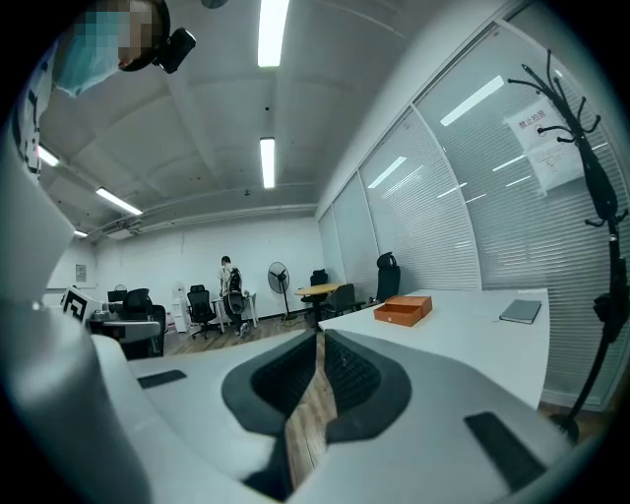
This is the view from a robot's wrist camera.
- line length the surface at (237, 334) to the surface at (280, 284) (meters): 1.55
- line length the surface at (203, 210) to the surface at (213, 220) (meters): 0.46
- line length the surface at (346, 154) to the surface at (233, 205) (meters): 3.17
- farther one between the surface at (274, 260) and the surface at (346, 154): surface at (274, 260)
